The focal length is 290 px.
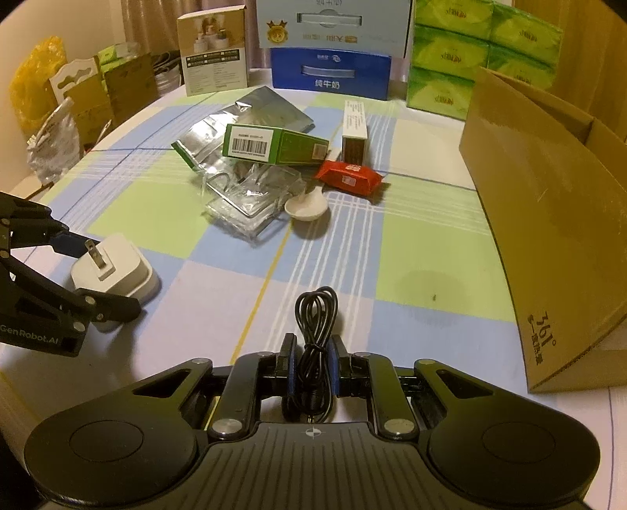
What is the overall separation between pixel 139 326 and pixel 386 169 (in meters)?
0.276

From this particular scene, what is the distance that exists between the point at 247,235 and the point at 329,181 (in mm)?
95

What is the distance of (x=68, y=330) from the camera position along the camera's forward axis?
10.5 centimetres

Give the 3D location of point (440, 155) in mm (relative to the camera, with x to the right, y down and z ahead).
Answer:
(163, -146, 325)

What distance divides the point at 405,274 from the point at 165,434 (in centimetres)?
18.6

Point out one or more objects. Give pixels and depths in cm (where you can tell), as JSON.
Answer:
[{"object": "blue milk carton", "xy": [331, 73], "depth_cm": 43.3}, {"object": "red packet", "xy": [349, 179], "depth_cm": 25.5}, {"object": "white spoon", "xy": [308, 204], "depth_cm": 24.0}, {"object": "white carton", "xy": [355, 132], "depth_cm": 27.2}, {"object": "coiled black cable", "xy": [316, 314]}, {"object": "open brown cardboard box", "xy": [549, 204], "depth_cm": 14.1}]

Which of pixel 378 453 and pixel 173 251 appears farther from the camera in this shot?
pixel 173 251

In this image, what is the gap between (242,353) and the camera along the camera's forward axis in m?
0.164

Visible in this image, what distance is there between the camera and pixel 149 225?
0.238m

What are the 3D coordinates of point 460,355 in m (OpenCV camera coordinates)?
(0.093, 0.052, 0.162)

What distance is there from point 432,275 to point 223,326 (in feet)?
0.491

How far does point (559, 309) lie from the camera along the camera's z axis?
12.4cm

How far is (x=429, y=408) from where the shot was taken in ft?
0.229

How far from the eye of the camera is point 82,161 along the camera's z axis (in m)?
0.345

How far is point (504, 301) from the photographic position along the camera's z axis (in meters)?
0.187

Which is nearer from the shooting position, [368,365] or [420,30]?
[368,365]

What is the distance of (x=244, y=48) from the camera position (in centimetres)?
42.5

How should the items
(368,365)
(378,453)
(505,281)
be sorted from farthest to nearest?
(505,281)
(368,365)
(378,453)
